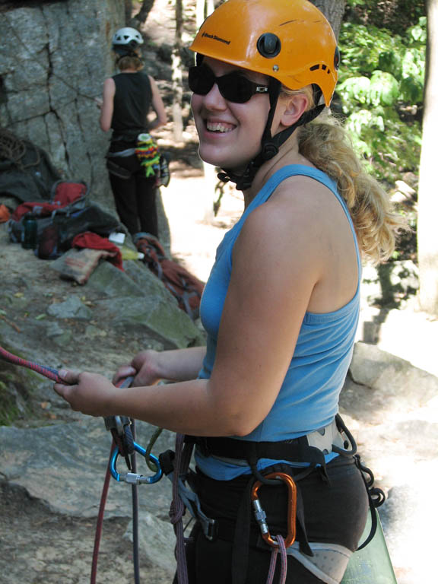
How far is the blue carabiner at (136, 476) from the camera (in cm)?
170.8
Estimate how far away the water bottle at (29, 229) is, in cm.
710.5
